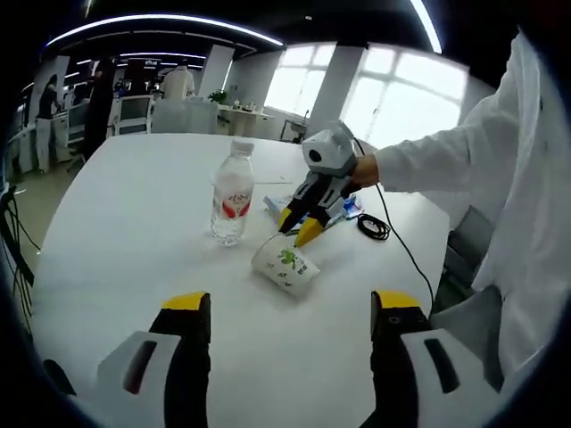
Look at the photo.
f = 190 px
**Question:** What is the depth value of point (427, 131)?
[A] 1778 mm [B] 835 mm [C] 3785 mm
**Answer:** [A] 1778 mm

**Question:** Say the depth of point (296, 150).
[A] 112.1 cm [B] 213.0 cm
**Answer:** [A] 112.1 cm

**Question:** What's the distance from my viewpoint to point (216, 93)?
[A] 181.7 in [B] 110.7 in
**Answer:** [B] 110.7 in

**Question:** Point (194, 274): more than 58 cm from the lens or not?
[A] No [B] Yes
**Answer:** [A] No

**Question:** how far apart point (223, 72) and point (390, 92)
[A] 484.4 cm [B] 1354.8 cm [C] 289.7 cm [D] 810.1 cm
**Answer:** [A] 484.4 cm

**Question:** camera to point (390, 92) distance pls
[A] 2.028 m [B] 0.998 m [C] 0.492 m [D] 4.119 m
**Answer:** [A] 2.028 m

